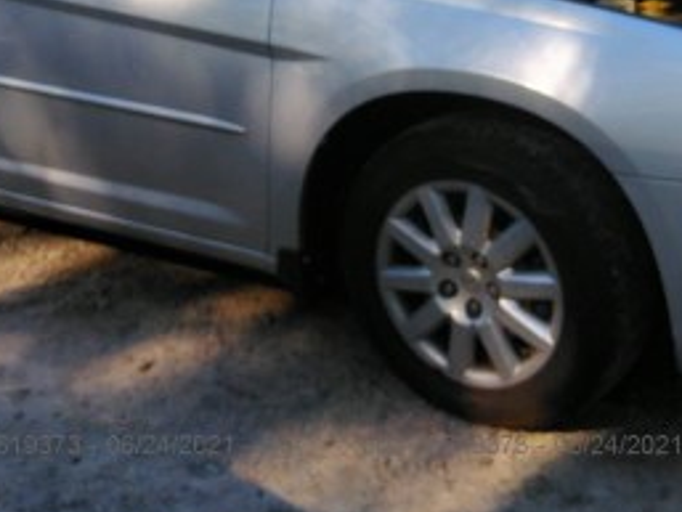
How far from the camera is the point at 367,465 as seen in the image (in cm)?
303

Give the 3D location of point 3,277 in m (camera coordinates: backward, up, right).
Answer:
(-4.05, -0.06, -1.01)

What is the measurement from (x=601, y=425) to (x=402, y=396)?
48 cm

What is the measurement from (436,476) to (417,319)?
14.0 inches

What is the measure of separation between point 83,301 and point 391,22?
141 cm

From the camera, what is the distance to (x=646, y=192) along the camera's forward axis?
2702 millimetres

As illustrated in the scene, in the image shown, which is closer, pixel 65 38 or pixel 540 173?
pixel 540 173

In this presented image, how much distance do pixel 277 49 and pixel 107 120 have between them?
1.93ft

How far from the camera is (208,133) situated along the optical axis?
3.29 meters

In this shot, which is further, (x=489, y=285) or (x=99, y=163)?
(x=99, y=163)

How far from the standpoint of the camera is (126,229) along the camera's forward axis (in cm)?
357

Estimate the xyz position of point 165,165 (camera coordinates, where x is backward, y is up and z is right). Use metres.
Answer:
(-3.39, 0.23, -0.44)

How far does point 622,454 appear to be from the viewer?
3.03m

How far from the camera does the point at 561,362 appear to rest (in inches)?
114

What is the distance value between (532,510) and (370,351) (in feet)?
2.62

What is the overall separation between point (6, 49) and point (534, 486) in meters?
1.81

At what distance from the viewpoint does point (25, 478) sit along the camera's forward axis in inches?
119

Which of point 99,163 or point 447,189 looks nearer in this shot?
point 447,189

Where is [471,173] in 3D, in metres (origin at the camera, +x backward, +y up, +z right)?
(-2.88, 0.18, 0.28)

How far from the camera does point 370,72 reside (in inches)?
117

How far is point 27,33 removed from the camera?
3529 millimetres
